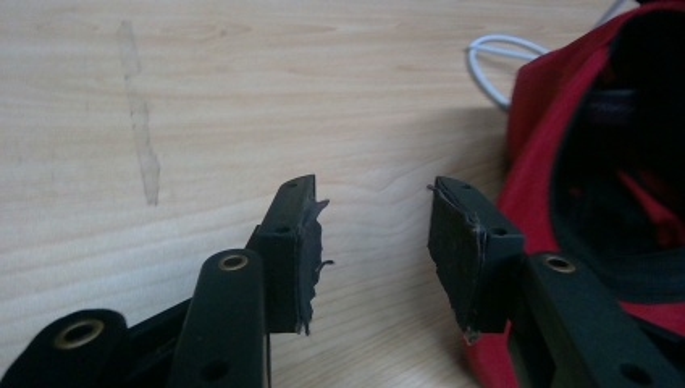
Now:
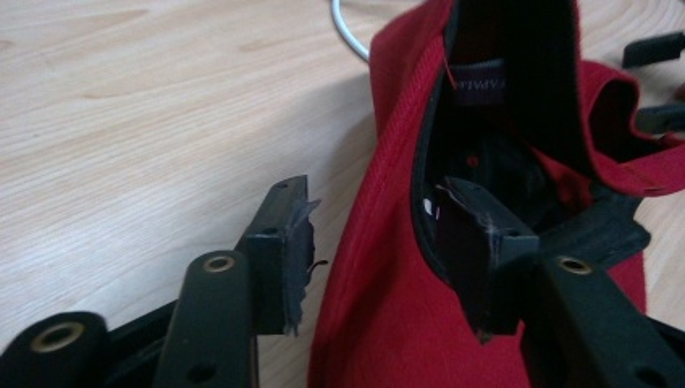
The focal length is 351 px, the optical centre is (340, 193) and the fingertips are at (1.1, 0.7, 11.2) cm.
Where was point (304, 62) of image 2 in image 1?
[443, 87]
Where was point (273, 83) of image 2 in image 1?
[419, 95]
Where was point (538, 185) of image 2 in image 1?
[638, 222]
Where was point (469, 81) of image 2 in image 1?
[600, 105]
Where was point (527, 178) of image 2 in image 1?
[626, 215]
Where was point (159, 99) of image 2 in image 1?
[337, 85]
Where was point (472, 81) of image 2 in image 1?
[603, 105]
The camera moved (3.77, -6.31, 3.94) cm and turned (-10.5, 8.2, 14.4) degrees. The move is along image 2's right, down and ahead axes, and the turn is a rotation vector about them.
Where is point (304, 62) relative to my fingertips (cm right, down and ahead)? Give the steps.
Match in image 1: (443, 87)
Lens distortion: small
Corrected for the turn = (443, 87) rotated by (10.5, -8.2, -14.4) degrees = (358, -2)
Shift in y = -2 - 62 = -64 px
Pixels from centre = -2 - 193 = -195 px
Depth = (focal length · move down - pixels from centre · move ahead) / shift = (351 · (-6.31) - (-195) · 3.94) / (-64) = (-2214.81 - (-768.3)) / (-64) = -1446.51 / (-64) = 22.6 cm
Right of the camera = (x - centre x) · depth / focal length = (304 - 340) · 22.6 / 351 = -2.3 cm
Down from the camera = (y - centre y) · depth / focal length = (62 - 193) · 22.6 / 351 = -8.4 cm
Offset = (right, down, depth) - fingertips = (-2.3, -8.4, 22.6) - (1.1, 0.7, 11.2) = (-3.4, -9.1, 11.4) cm
Would the fingertips close on that exact spot? no
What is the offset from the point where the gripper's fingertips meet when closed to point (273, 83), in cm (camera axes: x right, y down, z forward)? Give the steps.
Match in image 1: (419, 95)
Lens distortion: small
Corrected for the turn = (419, 95) rotated by (10.5, -8.2, -14.4) degrees = (335, 12)
Shift in y = 12 - 83 = -71 px
Pixels from centre = 12 - 193 = -181 px
Depth = (focal length · move down - pixels from centre · move ahead) / shift = (351 · (-6.31) - (-181) · 3.94) / (-71) = (-2214.81 - (-713.14)) / (-71) = -1501.67 / (-71) = 21.2 cm
Right of the camera = (x - centre x) · depth / focal length = (273 - 340) · 21.2 / 351 = -4.0 cm
Down from the camera = (y - centre y) · depth / focal length = (83 - 193) · 21.2 / 351 = -6.6 cm
Offset = (right, down, depth) - fingertips = (-4.0, -6.6, 21.2) - (1.1, 0.7, 11.2) = (-5.1, -7.3, 10.0) cm
Would the fingertips close on that exact spot? no
